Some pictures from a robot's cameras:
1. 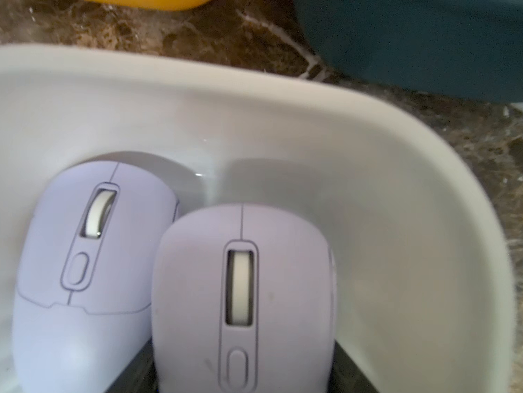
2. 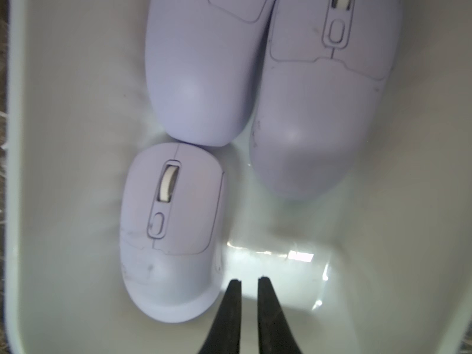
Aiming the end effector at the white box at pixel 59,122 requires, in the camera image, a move up.
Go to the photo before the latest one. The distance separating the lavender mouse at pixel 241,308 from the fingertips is 40 millimeters.
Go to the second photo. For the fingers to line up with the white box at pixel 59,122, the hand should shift 79 millimeters left.
